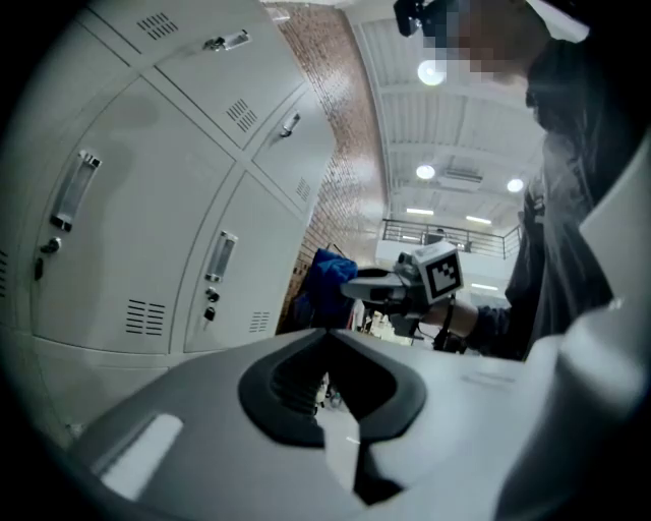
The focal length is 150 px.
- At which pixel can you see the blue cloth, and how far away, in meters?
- (328, 285), 0.224 meters
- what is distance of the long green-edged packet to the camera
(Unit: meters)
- not found
